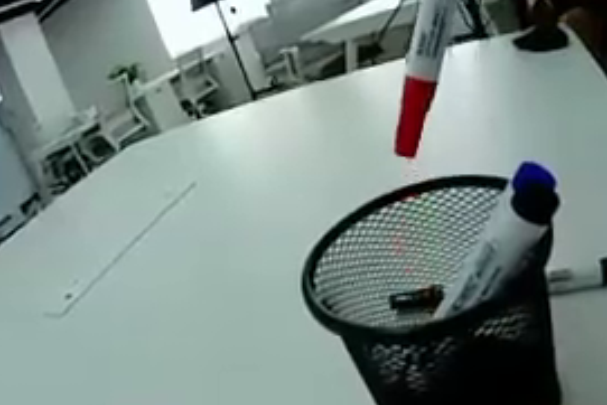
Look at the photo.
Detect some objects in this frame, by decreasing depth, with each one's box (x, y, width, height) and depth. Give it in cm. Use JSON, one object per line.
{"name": "white chair", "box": [175, 49, 45, 70], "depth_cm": 494.4}
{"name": "white chair", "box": [99, 74, 58, 78], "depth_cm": 386.0}
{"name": "black marker", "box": [387, 284, 56, 29], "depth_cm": 21.0}

